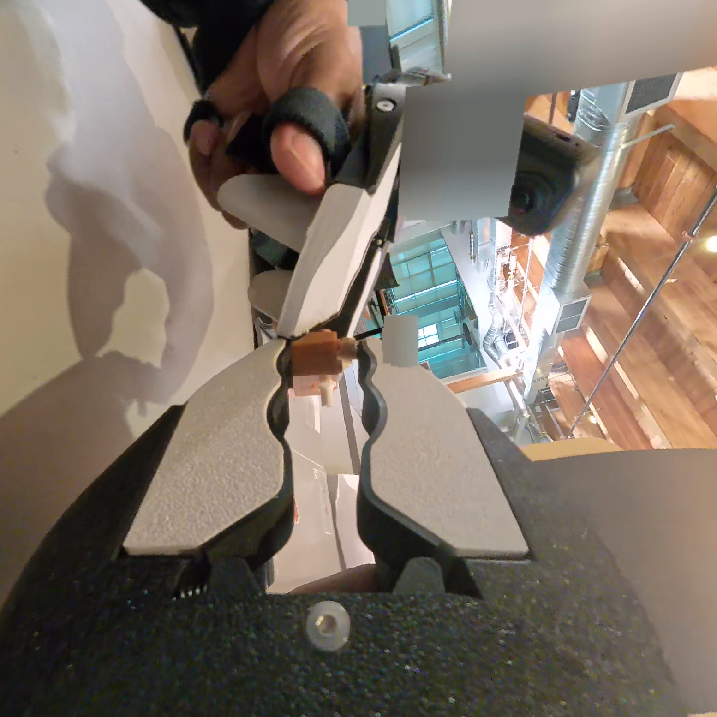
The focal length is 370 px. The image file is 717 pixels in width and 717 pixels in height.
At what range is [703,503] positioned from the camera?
1.863 feet

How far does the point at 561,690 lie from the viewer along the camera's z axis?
4.5cm

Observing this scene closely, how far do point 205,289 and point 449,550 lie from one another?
0.757 ft

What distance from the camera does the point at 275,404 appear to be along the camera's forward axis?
0.095 m

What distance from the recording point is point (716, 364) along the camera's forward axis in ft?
10.296

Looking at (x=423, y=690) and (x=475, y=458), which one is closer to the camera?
(x=423, y=690)

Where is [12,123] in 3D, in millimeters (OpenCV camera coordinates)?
(-135, -91, 135)

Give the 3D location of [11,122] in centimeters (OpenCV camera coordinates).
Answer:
(-13.5, -9.1, 13.5)

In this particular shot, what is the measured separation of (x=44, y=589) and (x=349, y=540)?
0.323 m

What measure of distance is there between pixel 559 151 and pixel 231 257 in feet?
0.761

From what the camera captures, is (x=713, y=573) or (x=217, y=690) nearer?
(x=217, y=690)

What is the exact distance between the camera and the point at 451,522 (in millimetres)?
68

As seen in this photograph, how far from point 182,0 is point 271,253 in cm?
11.2

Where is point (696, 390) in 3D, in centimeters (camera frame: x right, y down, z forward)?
(330.2, 33.7, 400.6)

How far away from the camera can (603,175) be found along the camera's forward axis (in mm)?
3057

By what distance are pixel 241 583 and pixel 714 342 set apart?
4204 millimetres

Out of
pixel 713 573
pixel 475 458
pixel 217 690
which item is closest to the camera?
pixel 217 690

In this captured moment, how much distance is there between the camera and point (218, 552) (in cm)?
6.0

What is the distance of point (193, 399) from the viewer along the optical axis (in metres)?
0.091

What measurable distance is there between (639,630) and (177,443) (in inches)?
3.38

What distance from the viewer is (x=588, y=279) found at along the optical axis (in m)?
4.819

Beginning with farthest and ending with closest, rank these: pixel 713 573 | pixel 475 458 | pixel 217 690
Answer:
1. pixel 713 573
2. pixel 475 458
3. pixel 217 690

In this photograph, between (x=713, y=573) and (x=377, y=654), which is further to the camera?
(x=713, y=573)
